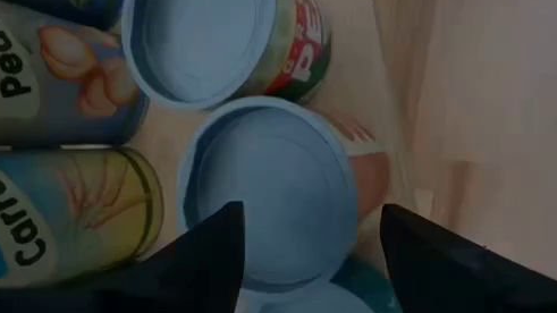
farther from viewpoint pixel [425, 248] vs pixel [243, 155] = pixel [243, 155]
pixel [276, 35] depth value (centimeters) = 11.6
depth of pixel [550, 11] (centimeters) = 24.1
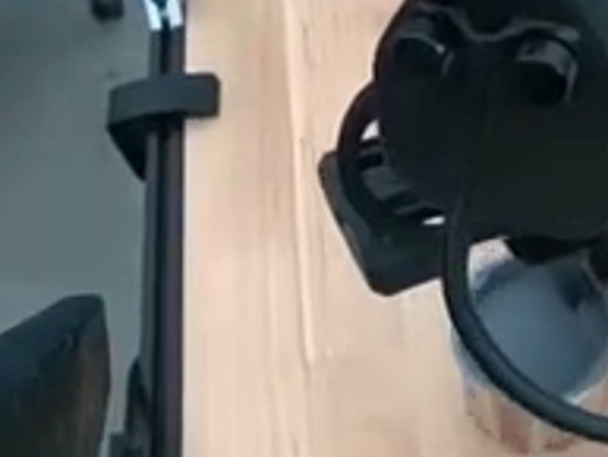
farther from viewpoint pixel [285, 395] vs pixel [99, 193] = pixel [99, 193]
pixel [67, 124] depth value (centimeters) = 169.3
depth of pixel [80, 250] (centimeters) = 155.8
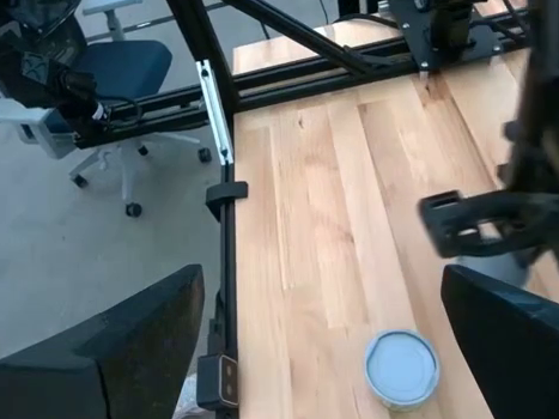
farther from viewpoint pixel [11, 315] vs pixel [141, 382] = pixel [11, 315]
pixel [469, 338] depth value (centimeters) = 9.3
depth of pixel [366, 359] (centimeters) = 34.1
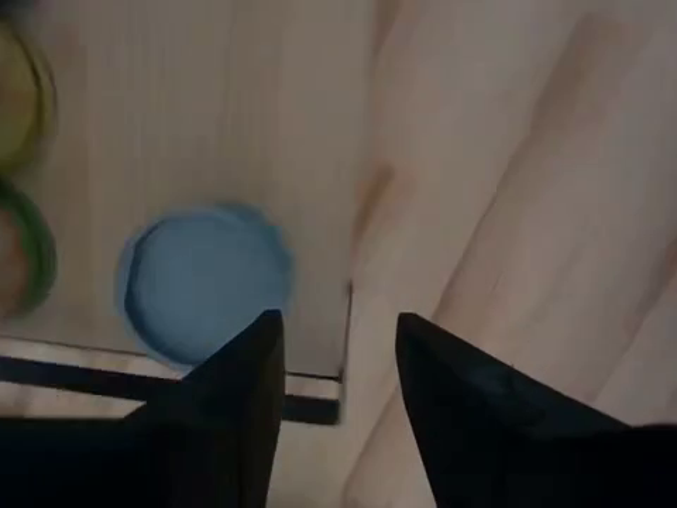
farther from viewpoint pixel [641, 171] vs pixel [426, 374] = pixel [641, 171]
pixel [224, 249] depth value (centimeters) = 16.2
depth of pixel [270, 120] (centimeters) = 18.3
